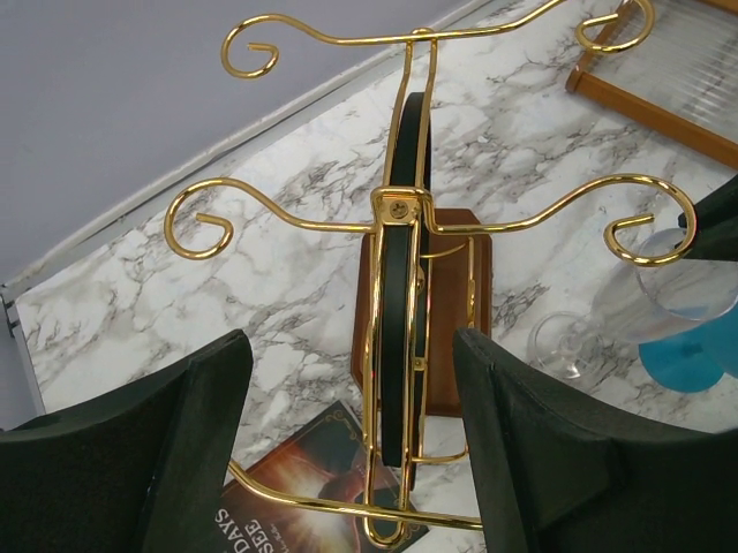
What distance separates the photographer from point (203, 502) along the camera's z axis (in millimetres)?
106

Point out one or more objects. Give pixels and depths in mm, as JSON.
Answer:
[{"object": "black curved bar", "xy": [404, 230], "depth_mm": 189}]

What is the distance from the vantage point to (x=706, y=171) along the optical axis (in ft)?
1.522

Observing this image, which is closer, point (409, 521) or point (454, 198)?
point (409, 521)

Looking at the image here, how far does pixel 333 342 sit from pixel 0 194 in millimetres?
397

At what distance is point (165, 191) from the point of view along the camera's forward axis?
22.76 inches

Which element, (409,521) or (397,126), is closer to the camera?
(409,521)

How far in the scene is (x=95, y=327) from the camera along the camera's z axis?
53.4cm

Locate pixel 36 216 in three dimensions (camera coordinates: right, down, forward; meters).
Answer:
(-0.400, -0.079, 0.531)

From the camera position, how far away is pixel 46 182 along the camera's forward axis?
1.646 feet

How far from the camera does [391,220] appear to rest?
190 mm

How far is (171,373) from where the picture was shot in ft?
0.330

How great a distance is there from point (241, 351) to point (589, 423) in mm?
99

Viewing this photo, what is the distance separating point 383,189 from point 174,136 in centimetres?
44.2

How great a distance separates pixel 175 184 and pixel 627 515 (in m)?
0.614

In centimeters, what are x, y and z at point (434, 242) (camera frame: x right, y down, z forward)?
(6.4, -4.2, 47.7)

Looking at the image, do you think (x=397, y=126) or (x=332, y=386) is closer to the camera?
(x=397, y=126)

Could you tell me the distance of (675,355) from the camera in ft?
1.372
